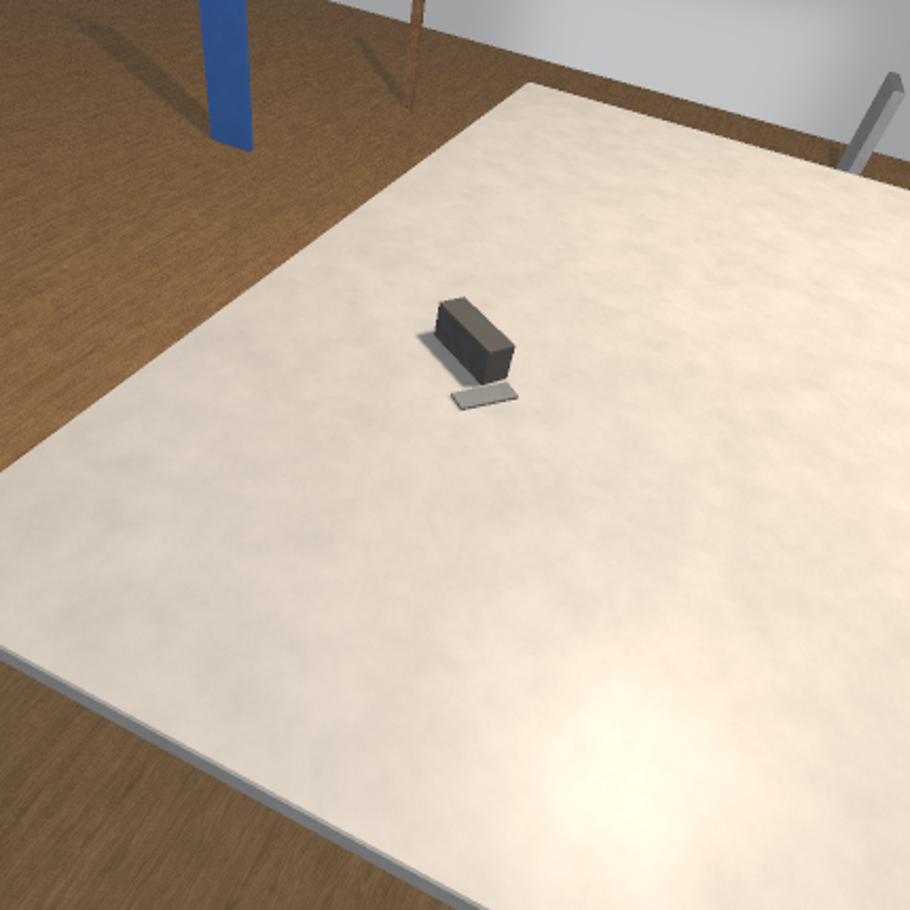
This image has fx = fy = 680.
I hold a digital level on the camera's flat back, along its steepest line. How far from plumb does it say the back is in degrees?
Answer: 43 deg
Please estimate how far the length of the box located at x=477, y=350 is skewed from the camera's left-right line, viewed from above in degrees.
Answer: 57 deg
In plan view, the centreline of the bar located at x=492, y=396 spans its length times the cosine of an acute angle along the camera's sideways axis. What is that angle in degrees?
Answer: 27 deg
